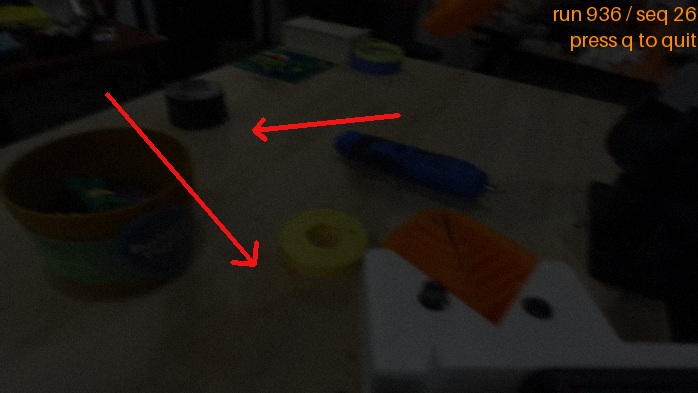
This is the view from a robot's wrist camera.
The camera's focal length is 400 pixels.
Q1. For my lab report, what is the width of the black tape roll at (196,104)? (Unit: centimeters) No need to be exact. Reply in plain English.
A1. To fit around the black tape roll at (196,104), the fingers should spread 8 cm.

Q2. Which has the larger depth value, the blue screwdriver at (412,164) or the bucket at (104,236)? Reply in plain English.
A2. Of the blue screwdriver at (412,164) and the bucket at (104,236), the camera is farther from the blue screwdriver.

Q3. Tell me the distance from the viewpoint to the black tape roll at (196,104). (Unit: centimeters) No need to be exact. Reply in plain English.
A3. The depth of the black tape roll at (196,104) is 57 cm.

